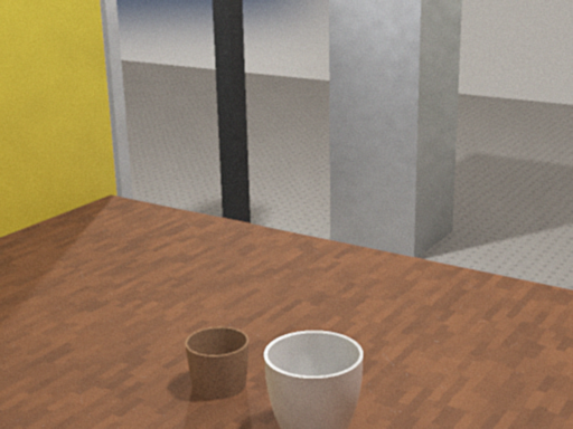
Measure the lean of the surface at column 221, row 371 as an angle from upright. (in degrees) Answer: 5
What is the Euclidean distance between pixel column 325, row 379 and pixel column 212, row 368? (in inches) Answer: 4.9
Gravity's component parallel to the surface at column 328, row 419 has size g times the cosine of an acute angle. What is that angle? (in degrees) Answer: 12
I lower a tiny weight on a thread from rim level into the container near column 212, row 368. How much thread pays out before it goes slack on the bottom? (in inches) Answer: 1.3
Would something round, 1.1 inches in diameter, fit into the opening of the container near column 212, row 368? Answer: Yes
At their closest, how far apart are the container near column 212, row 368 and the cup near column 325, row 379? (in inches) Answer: 1.8
